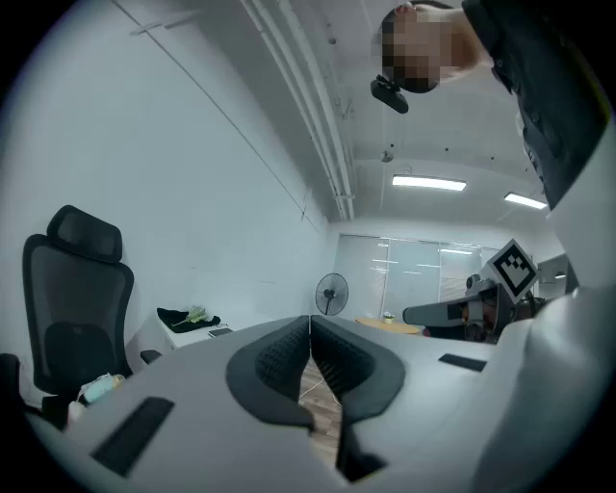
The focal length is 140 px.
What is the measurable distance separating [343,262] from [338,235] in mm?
655

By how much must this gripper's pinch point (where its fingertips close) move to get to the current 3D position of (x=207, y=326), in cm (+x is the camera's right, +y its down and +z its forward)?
(-59.5, 41.9, 56.2)

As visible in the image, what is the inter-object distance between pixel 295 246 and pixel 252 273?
874 mm

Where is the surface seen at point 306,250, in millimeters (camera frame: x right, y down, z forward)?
(-43, 93, 2422)

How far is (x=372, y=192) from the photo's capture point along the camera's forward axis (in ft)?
11.22

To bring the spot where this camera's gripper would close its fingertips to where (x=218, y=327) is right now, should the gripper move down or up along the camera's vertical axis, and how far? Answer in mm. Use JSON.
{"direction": "down", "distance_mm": 442}

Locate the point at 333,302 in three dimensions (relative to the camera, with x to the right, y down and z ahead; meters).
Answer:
(0.464, 1.099, 2.637)

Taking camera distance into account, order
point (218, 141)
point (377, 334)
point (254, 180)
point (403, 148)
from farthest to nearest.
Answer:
point (403, 148) > point (254, 180) > point (218, 141) > point (377, 334)

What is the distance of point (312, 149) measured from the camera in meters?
2.27

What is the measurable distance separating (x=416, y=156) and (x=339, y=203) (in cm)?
175.8

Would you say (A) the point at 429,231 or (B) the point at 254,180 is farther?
(A) the point at 429,231

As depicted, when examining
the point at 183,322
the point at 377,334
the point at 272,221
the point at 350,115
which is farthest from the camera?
the point at 350,115

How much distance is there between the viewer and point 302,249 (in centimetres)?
228.5

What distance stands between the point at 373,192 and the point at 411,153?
139.3 centimetres

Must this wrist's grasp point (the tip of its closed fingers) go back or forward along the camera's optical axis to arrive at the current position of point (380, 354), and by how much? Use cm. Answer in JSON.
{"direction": "back", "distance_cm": 5.7}

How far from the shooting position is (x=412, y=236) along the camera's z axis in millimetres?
2785

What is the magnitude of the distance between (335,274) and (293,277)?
101.6 centimetres

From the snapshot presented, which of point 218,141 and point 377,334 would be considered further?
point 218,141

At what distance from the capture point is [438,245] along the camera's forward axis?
8.280 feet

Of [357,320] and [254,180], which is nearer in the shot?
[254,180]

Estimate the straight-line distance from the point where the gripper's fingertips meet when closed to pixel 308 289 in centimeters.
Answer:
266.6

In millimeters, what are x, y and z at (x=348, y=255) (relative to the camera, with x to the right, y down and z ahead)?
(883, 230, 3150)

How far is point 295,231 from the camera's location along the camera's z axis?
78.69 inches

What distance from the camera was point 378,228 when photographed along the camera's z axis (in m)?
3.10

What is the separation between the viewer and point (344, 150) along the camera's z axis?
170.1 cm

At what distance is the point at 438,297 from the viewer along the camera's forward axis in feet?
7.31

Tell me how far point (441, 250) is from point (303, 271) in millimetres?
2928
